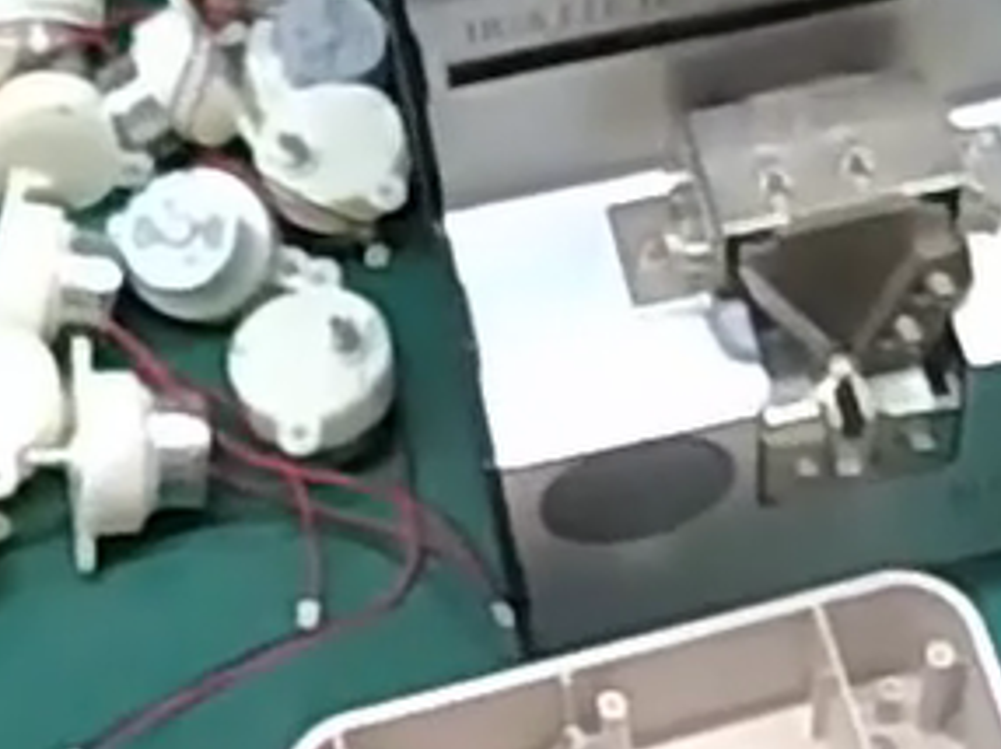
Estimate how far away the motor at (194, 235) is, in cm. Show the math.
Opposite edges: (107, 239), (282, 239)
True size ~ 3.7 cm
Apparent size = 282 - 107 = 175 px
Focal length ~ 2320 px
Distance from the camera = focal length * true size / apparent size = 2320 * 3.7 / 175 = 49.1 cm
